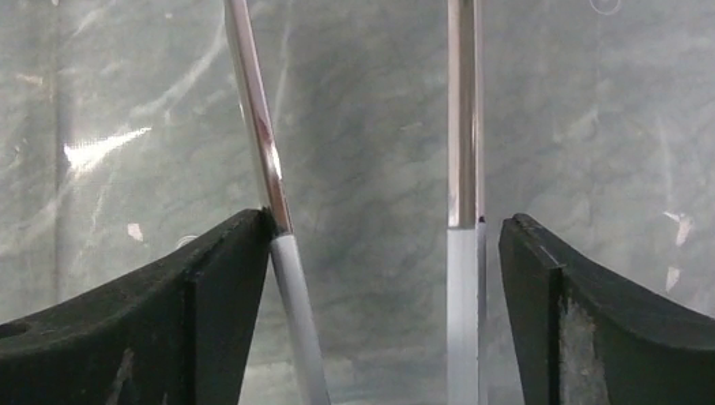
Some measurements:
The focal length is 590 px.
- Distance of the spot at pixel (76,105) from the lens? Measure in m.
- About 0.180m.
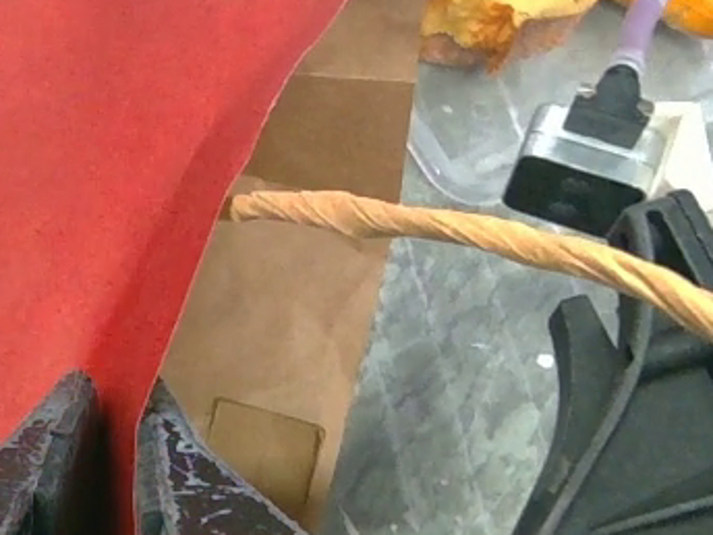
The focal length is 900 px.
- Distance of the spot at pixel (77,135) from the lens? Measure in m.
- About 0.182m.
